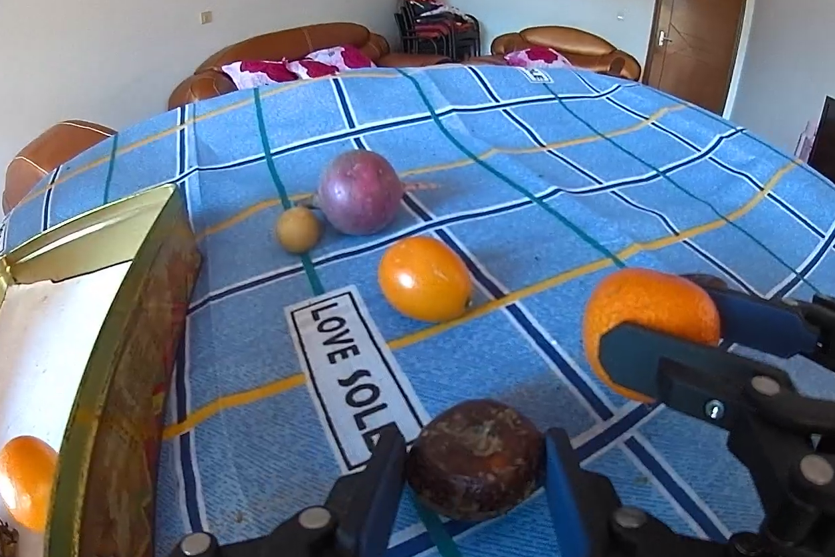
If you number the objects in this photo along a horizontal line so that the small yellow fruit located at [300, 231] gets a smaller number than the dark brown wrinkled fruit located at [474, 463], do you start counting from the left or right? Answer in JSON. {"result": "left"}
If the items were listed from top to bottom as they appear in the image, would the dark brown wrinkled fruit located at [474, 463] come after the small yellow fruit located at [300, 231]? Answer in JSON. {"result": "yes"}
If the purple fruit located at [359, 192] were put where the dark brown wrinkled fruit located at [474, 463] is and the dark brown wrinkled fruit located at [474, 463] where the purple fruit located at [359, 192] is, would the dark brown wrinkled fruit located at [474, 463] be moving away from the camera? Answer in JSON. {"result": "yes"}
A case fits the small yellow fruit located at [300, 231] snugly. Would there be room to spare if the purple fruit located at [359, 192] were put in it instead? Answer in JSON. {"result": "no"}
